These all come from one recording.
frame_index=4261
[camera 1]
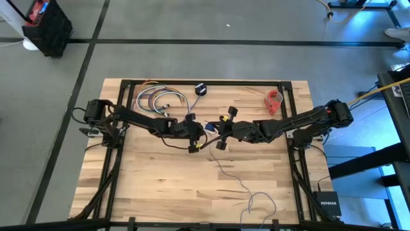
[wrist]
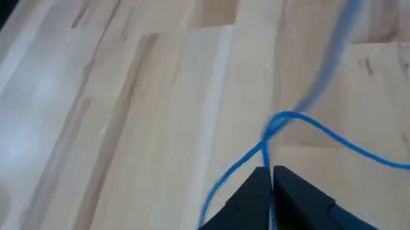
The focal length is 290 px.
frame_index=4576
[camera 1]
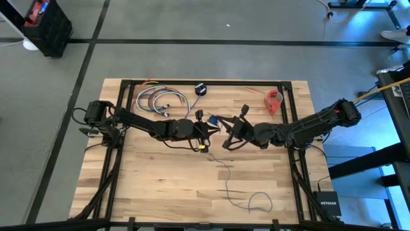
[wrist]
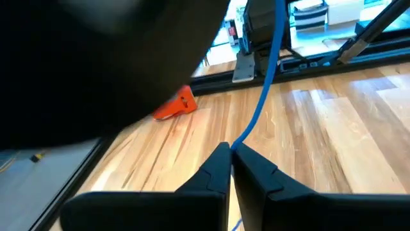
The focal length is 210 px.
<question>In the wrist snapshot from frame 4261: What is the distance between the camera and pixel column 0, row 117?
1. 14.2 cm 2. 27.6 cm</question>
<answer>2</answer>
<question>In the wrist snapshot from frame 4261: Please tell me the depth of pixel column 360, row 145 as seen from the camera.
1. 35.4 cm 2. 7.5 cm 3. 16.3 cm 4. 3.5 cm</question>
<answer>3</answer>
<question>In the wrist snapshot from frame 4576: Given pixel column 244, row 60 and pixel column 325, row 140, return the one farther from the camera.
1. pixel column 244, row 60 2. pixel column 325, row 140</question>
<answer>1</answer>
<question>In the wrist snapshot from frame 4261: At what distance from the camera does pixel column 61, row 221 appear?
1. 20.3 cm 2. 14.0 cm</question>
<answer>1</answer>
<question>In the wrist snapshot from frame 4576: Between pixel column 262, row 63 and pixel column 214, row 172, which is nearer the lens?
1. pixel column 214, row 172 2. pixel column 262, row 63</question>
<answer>1</answer>
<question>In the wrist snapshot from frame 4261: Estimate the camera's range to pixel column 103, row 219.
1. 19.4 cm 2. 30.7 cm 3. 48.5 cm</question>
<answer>1</answer>
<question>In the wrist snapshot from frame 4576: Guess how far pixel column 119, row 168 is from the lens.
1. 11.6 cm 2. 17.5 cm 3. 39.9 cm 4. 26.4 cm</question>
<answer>3</answer>
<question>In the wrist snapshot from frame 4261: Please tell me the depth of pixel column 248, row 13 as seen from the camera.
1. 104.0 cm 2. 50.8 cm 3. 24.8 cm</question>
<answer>3</answer>
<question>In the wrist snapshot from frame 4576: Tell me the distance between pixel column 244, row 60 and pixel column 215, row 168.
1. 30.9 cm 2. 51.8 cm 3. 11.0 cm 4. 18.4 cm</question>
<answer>2</answer>
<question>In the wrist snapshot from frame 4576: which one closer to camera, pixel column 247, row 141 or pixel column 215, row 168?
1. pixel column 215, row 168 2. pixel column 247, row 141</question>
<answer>1</answer>
